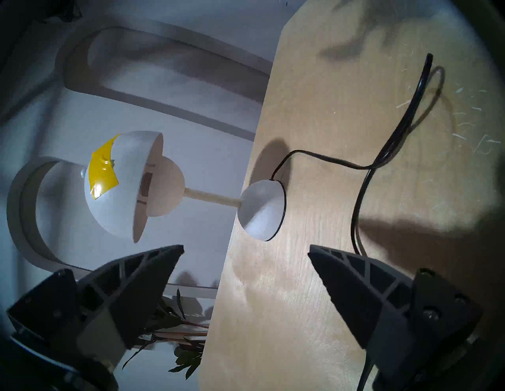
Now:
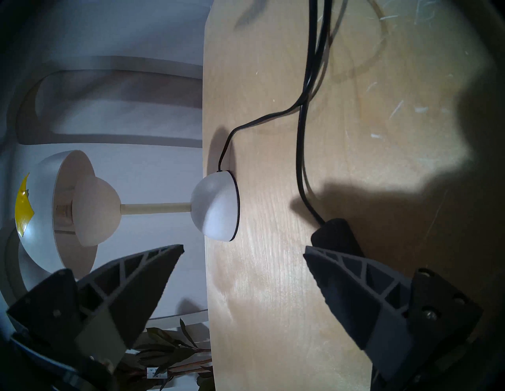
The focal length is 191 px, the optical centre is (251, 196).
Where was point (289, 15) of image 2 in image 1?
[380, 80]
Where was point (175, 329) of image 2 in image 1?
[171, 297]
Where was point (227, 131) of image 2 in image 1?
[288, 147]
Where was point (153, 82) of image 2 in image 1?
[208, 61]
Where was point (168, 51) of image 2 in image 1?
[230, 34]
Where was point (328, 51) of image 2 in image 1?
[405, 137]
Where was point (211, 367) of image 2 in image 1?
[194, 341]
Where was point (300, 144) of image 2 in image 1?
[360, 195]
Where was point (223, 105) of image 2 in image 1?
[288, 121]
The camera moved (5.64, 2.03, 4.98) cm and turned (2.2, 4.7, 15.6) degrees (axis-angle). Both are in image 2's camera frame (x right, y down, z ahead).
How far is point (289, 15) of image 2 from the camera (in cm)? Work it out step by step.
Match in image 1: (380, 80)
Lens distortion: too large to triangulate
Depth ≈ 16.6 cm
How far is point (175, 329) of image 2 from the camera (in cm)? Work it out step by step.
Match in image 1: (171, 297)
Lens distortion: too large to triangulate
Depth ≈ 128.1 cm
